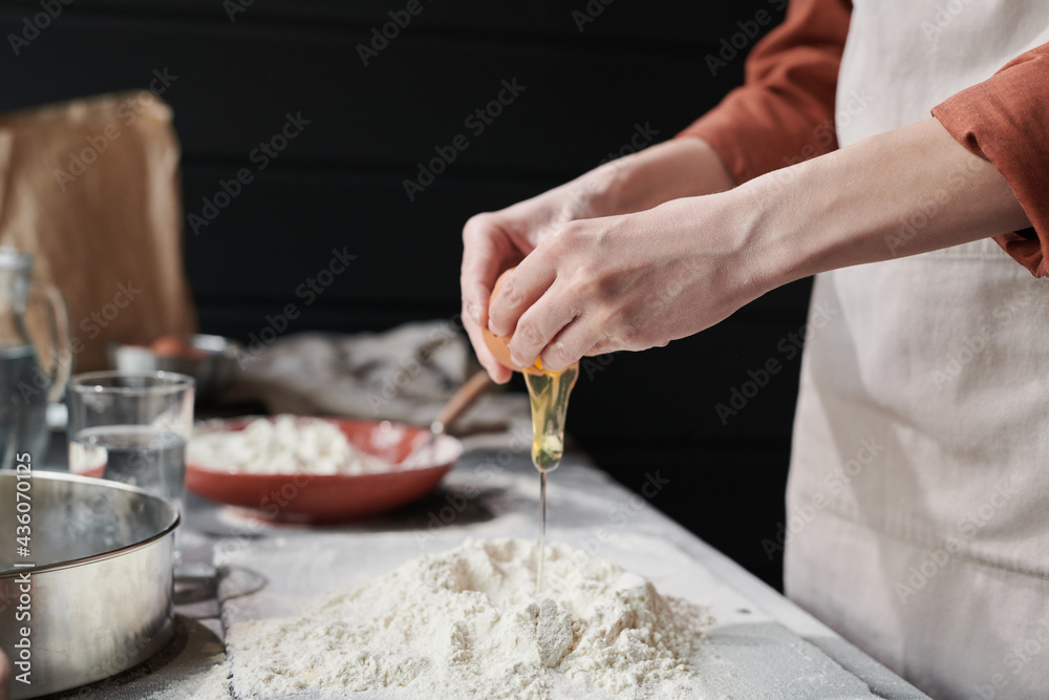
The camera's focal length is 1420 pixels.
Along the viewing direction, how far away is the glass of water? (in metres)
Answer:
about 0.95 meters
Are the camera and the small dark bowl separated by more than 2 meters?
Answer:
no
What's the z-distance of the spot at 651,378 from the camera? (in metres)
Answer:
about 2.06 meters
